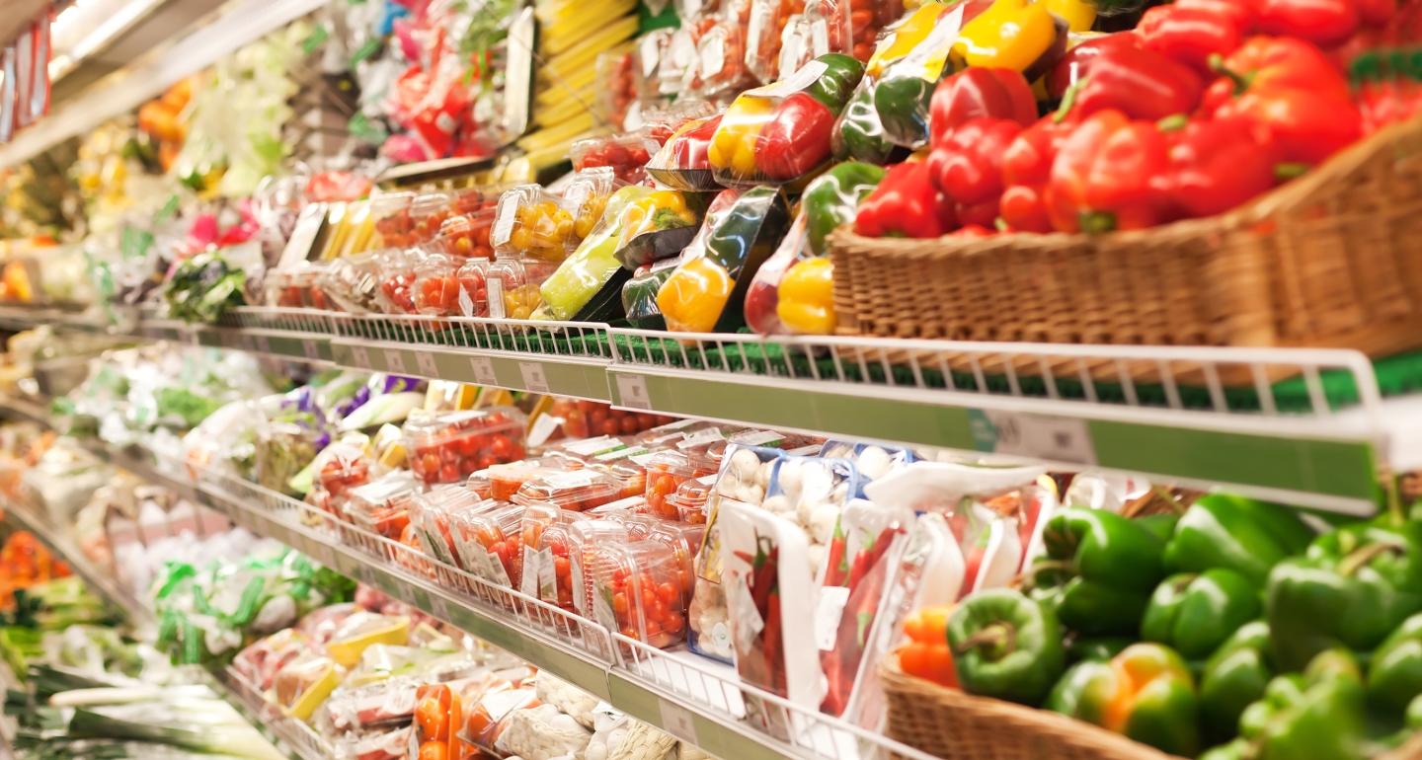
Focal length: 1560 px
Work out how far the green bell pepper at (1234, 537) is from the camera's viewpoint. Give it in cm. The depth is 85.7 cm.
narrower than 10 cm, the plastic wrapped vegetable at (784, 123)? Yes.
Guess the length of the white price tag at (1033, 436). Give it in cm. I'd put the white price tag at (1033, 436) at 6.5 cm.
From the camera, how far is the white price tag at (1033, 436), in cm? About 81.0 cm from the camera.
